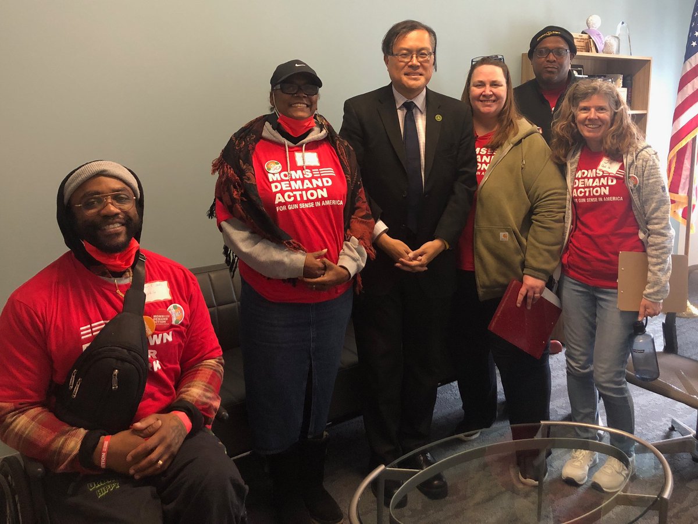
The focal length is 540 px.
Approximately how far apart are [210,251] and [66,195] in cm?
132

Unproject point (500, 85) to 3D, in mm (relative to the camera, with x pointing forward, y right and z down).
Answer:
(1949, 545, -635)

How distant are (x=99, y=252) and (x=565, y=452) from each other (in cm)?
148

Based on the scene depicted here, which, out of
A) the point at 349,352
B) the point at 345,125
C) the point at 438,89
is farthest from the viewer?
the point at 438,89

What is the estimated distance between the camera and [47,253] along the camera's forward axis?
225cm

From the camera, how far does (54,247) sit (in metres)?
2.26

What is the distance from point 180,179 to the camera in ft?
8.21

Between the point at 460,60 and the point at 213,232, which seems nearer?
the point at 213,232

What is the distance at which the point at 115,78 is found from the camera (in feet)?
7.43

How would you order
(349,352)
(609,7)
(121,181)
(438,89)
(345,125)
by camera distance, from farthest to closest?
(609,7) → (438,89) → (349,352) → (345,125) → (121,181)

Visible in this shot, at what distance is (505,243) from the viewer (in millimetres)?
1945

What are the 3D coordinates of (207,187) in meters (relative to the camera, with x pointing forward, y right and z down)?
(2.58, -0.67, -0.35)

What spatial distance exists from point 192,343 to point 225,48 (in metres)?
1.55

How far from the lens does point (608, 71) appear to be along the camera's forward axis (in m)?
3.89

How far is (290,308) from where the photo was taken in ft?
5.52

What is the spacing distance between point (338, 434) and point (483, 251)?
1152 millimetres

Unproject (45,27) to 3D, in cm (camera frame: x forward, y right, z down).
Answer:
(210, -118, -91)

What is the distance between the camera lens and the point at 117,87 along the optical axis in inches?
89.6

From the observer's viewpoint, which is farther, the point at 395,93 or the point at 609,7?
the point at 609,7

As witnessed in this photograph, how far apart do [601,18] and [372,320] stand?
326 centimetres

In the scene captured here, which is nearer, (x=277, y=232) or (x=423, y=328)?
(x=277, y=232)

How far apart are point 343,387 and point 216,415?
774 millimetres

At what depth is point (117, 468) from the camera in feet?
4.13
